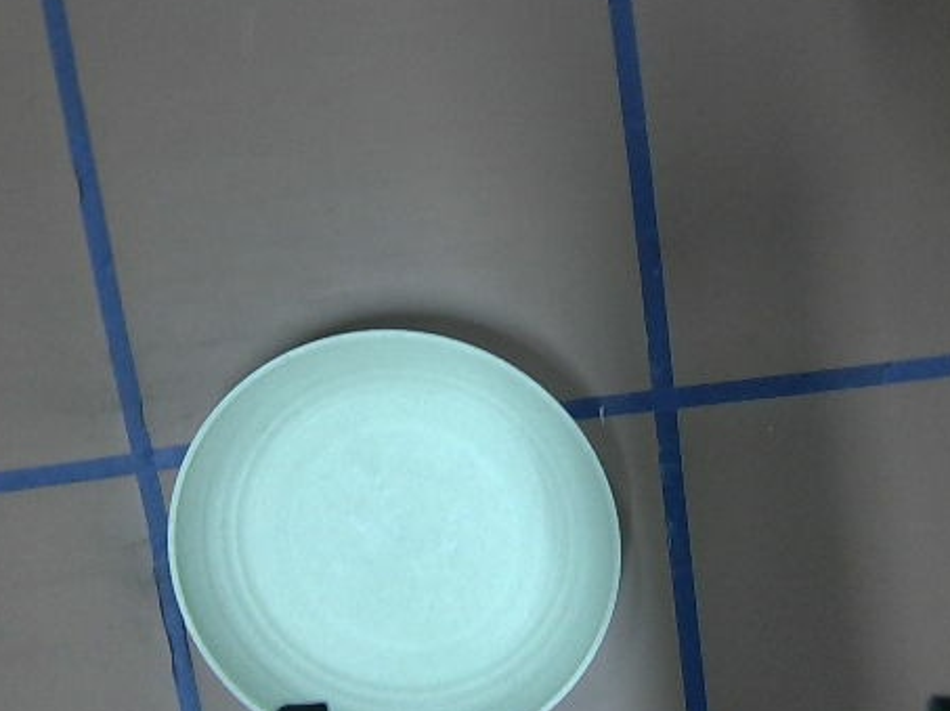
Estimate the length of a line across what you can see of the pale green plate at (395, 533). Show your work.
Actual size ~ 19.9 cm
Edges: (192, 448), (600, 641)
Size in the image = sqrt((600 - 192)**2 + (641 - 448)**2) = 451 px
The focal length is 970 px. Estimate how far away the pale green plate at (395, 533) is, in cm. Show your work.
Depth = focal length * actual size / size in the image = 970 * 19.9 / 451 = 42.8 cm
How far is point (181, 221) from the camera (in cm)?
43.3
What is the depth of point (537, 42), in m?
0.418
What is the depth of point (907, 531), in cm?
44.8
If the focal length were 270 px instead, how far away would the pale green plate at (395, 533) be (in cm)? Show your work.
Depth = focal length * actual size / size in the image = 270 * 19.9 / 451 = 11.9 cm
